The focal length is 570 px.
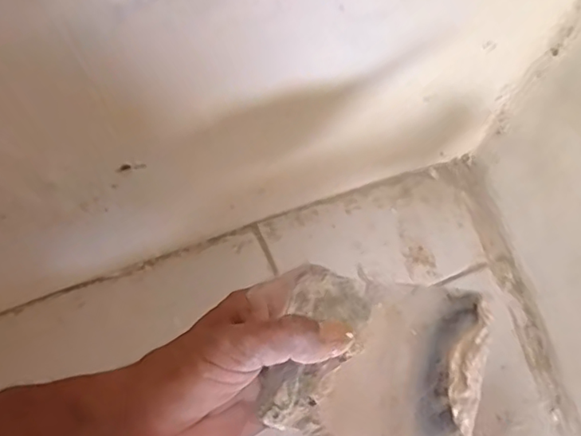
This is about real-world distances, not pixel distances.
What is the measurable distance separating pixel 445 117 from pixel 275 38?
24.3 centimetres

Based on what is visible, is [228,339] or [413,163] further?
[413,163]

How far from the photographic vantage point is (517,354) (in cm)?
55.5

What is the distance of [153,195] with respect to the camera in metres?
0.430

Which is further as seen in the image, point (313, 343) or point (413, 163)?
point (413, 163)

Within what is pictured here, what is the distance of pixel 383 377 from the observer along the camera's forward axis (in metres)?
0.254

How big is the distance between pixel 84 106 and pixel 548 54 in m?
0.337

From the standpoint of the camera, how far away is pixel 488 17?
377 millimetres

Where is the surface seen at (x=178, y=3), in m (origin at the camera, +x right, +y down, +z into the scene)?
(-0.051, -0.097, 0.260)

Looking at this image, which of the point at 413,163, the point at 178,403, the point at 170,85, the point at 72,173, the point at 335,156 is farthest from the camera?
the point at 413,163

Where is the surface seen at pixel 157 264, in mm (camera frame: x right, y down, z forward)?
(-133, 46, 562)

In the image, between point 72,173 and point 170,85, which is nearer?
point 170,85

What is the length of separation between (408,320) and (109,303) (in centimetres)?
38.2

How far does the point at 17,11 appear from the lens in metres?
0.232

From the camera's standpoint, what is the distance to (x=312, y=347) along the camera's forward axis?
26.1 cm

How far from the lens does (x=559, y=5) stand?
39.3 cm

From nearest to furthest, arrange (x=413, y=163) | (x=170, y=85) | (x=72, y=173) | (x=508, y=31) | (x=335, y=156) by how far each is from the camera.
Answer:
(x=170, y=85) → (x=72, y=173) → (x=508, y=31) → (x=335, y=156) → (x=413, y=163)

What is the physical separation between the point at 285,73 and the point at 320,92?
1.91 inches

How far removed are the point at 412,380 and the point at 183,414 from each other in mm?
105

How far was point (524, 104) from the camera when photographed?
0.492 metres

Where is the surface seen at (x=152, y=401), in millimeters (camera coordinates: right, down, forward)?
(-64, 86, 260)

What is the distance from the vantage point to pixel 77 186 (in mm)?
372

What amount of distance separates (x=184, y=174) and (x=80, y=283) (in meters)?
0.210
